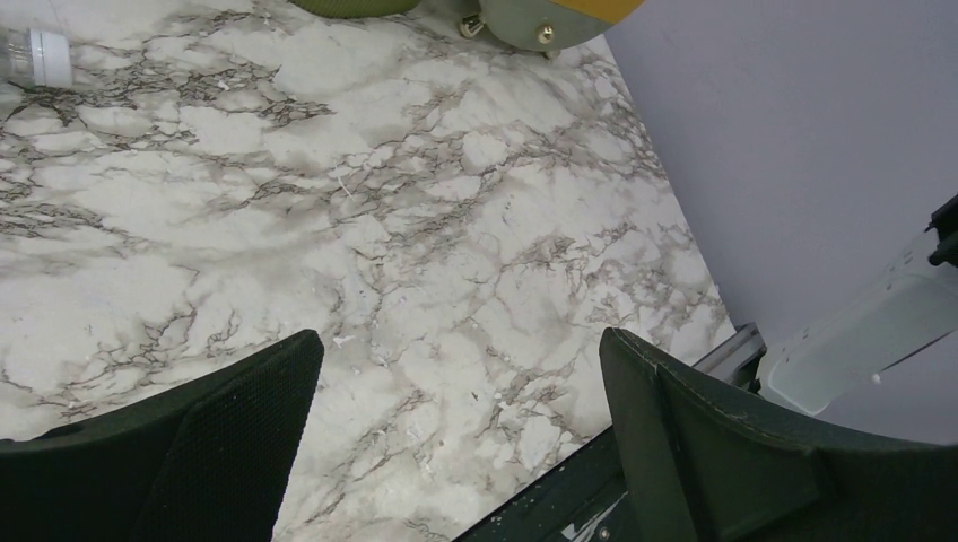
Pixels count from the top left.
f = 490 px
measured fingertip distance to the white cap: 31.5 centimeters
